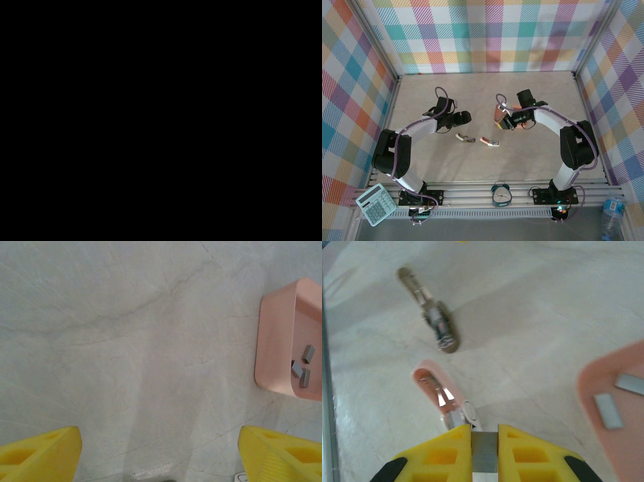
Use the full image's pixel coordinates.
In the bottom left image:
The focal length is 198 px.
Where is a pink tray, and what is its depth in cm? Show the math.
Location: (277, 341)
Endpoints: (288, 285), (288, 394)
Span in the image = 394 - 285 = 109 px
True span ≈ 11.9 cm
Depth = focal length × true span / span in the image = 198 × 11.9 / 109 = 21.6 cm
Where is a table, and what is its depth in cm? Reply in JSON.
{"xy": [125, 341], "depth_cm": 15.7}
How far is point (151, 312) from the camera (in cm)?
16.8
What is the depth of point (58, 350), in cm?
13.3
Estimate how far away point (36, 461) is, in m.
0.061
